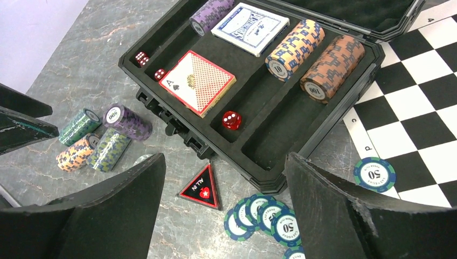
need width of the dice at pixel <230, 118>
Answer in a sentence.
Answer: A grasp on the dice at pixel <230, 118> requires a jaw opening of about 2.3 cm.
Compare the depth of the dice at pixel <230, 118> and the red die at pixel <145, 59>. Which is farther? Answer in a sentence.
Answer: Looking at the dice at pixel <230, 118> and the red die at pixel <145, 59>, the one further back is the red die.
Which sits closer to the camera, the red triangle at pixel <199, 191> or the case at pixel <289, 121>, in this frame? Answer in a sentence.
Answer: Checking the red triangle at pixel <199, 191> against the case at pixel <289, 121>, the one with less depth is the case.
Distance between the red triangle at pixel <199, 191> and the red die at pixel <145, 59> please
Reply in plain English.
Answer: Straight-line distance, the red triangle at pixel <199, 191> to the red die at pixel <145, 59>: 22.6 cm.
